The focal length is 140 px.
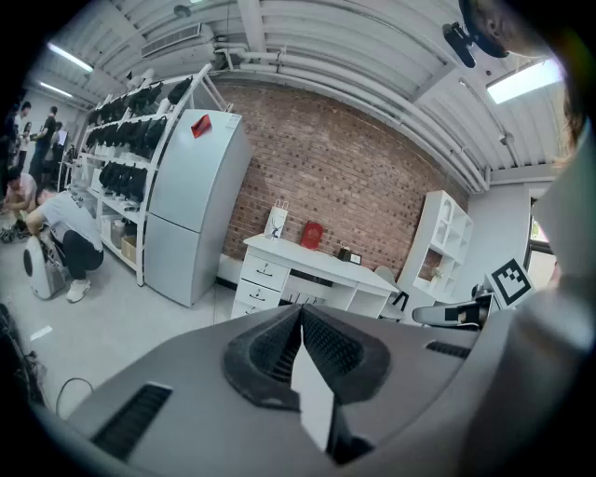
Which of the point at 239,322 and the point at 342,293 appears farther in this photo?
the point at 342,293

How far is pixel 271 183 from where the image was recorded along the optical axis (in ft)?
4.46

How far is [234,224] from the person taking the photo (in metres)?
1.39

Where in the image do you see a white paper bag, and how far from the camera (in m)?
[276, 222], 1.261 m

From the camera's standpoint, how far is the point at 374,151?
53.37 inches

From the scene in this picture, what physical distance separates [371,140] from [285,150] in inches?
39.54

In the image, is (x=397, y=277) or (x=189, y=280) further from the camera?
(x=397, y=277)

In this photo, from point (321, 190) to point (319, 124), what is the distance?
0.77 m

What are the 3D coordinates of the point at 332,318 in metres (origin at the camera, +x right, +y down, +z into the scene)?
(0.022, 0.053, 0.083)

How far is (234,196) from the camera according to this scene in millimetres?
1216

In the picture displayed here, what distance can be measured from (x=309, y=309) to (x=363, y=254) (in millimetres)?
1583

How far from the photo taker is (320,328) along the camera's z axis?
81 mm

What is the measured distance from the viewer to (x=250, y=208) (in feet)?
4.52

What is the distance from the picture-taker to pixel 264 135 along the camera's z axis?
1287 mm

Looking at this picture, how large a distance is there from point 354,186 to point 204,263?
1.61m

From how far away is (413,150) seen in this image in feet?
4.49

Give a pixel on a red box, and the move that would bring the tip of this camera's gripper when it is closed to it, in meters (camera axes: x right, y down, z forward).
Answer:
(311, 233), offset (0.118, -0.086, 1.236)

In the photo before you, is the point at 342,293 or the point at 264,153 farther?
the point at 264,153

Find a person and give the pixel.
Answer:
(61, 233)

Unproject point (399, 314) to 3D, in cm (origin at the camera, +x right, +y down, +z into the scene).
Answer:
(107.9, 82.8, 119.1)
